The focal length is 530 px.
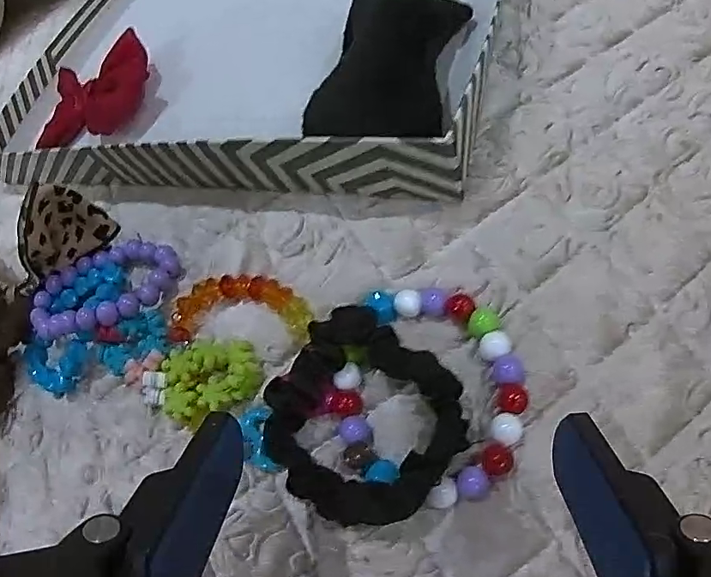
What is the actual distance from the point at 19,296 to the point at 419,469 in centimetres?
21.0

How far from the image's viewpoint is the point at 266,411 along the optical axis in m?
0.17

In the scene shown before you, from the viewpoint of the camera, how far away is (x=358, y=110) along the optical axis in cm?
19.3

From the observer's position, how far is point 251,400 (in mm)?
178

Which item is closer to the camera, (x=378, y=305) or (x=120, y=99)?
(x=378, y=305)

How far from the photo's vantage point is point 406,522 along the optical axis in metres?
0.15

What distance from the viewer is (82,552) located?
2.70 inches

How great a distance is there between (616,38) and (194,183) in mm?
212

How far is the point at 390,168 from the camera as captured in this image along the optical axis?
7.27 inches

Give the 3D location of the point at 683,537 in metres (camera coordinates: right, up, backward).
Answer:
(0.050, -0.039, -0.064)

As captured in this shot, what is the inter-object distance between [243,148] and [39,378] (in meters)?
0.14

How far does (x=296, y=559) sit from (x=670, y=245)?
16.2cm

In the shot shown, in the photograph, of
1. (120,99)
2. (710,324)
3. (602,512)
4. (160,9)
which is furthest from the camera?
(160,9)

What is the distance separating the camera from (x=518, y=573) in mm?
129

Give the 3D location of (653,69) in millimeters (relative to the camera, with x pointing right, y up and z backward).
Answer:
(133, 99, -195)

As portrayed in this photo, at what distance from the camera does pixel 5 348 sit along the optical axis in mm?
208

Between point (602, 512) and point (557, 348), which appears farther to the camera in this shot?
point (557, 348)

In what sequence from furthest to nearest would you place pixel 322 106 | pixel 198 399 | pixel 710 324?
1. pixel 322 106
2. pixel 198 399
3. pixel 710 324

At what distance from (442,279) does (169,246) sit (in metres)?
0.12

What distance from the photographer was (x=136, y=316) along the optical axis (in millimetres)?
201

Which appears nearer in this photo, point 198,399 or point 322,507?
point 322,507

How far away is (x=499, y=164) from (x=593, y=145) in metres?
0.04

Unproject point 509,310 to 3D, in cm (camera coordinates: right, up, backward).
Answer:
(5.0, -0.7, -16.9)
